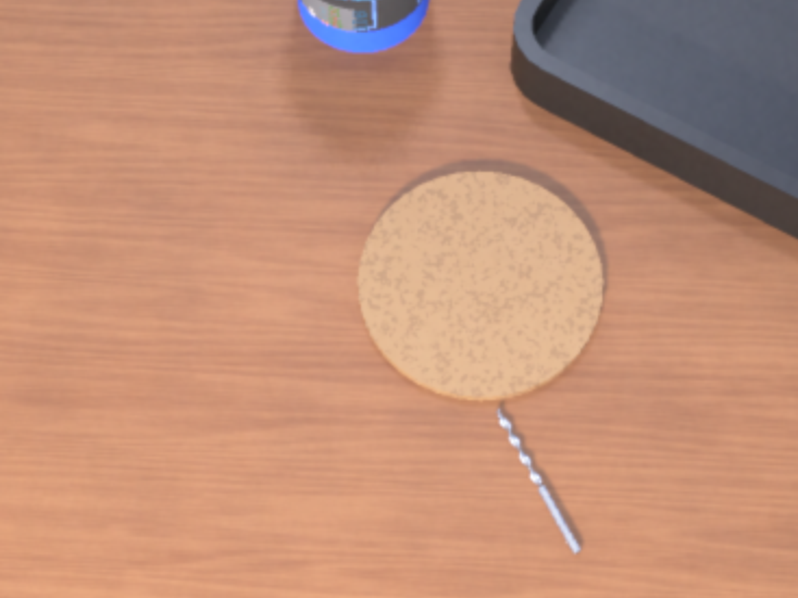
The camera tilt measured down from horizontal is 67°.
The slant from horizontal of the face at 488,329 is 0°.
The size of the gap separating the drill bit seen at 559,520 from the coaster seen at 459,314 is 4 mm.
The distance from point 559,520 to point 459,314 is 84 mm.
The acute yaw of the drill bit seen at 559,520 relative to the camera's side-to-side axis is 63°.
